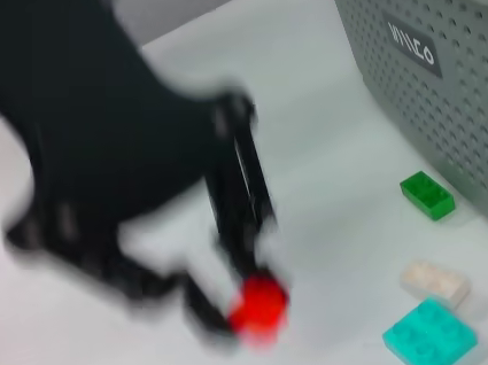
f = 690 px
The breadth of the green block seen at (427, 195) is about 0.02 m.
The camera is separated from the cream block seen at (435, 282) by 0.35 m.
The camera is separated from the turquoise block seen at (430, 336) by 0.32 m.
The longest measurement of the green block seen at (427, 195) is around 0.03 m.
